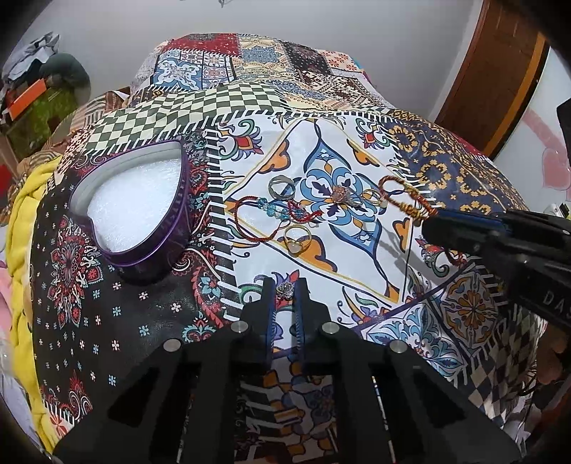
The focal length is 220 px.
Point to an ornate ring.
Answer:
(340, 195)

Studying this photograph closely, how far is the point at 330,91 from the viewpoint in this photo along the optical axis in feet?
1.632

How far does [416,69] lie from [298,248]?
2082 mm

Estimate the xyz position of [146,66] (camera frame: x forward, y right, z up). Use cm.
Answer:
(37.3, -37.7, 44.2)

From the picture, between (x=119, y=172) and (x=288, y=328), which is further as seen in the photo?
(x=119, y=172)

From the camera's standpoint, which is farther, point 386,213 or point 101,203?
point 386,213

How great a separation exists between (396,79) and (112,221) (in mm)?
2044

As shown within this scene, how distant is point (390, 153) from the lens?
0.714 feet

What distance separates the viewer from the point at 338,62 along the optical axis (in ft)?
1.914

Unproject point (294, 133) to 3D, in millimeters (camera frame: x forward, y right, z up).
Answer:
(188, 8, 89)

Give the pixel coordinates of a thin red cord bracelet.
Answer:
(271, 217)

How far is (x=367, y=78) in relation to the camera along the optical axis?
2.104 feet

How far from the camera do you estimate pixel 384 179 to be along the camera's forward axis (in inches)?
8.08

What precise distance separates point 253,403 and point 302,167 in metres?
0.175

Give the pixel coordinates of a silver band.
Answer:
(281, 187)

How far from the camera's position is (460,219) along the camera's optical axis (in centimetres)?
9.4

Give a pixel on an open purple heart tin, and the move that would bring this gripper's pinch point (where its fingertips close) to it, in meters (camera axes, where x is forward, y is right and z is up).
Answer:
[142, 211], offset (-0.015, -0.090, 0.047)

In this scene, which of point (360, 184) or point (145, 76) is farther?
point (145, 76)

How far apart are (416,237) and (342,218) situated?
7.3cm

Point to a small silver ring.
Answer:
(285, 288)

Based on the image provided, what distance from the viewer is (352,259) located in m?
0.144

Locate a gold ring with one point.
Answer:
[298, 240]

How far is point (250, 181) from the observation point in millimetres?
170
